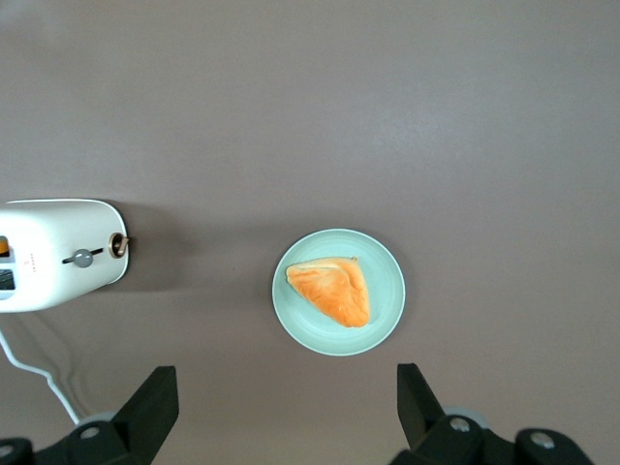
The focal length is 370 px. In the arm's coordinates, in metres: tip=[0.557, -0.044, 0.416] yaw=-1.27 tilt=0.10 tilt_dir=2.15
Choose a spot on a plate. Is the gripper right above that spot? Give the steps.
Plate: at (311, 328)
Where the gripper would land: (337, 224)
Gap right in the picture ≈ -0.042 m
Gap up in the picture ≈ -0.163 m
Picture right, in the arm's axes = (cos(yaw), sin(yaw)) = (cos(-1.27), sin(-1.27)) = (0.296, -0.955)
Picture up, in the arm's axes = (-sin(yaw), cos(yaw)) = (0.955, 0.296)
Move = gap right · picture right + gap up · picture up = -0.042 · (0.296, -0.955) + (-0.163) · (0.955, 0.296) = (-0.168, -0.008) m
New position = tip + move = (0.557, -0.044) + (-0.168, -0.008) = (0.389, -0.052) m
Length of the move = √((-0.168)² + (-0.008)²) = 0.168 m
Lined up (within 0.02 m)? 0.168 ≥ 0.02, so no
